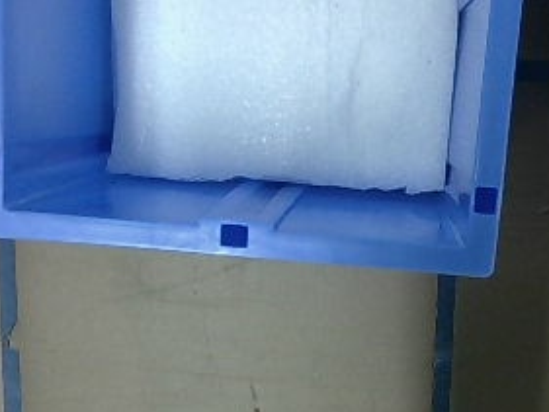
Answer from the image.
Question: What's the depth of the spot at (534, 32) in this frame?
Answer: 18.4 inches

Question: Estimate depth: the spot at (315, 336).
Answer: 19.7 inches

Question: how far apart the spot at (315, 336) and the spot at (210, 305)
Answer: 2.4 inches

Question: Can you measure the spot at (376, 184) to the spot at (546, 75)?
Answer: 4.3 inches

